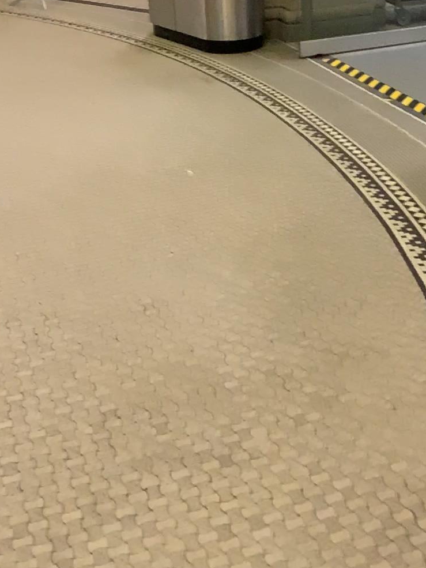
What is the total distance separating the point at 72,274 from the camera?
133 inches

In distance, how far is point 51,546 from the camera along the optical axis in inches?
86.0

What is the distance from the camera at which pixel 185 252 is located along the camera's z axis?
11.4ft

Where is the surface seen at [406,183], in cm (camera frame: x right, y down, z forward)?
(84, -43, 394)

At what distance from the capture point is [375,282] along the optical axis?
10.4ft

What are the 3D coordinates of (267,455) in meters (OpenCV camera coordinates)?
(0.14, 0.43, 2.41)

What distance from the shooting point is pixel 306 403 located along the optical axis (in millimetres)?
2596

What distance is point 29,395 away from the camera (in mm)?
2724

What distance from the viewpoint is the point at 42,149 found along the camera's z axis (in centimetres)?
460

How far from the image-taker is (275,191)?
3.95 meters

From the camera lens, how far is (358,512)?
7.21 feet

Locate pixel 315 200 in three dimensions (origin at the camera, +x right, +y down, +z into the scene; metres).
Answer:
(0.43, -0.35, 3.84)
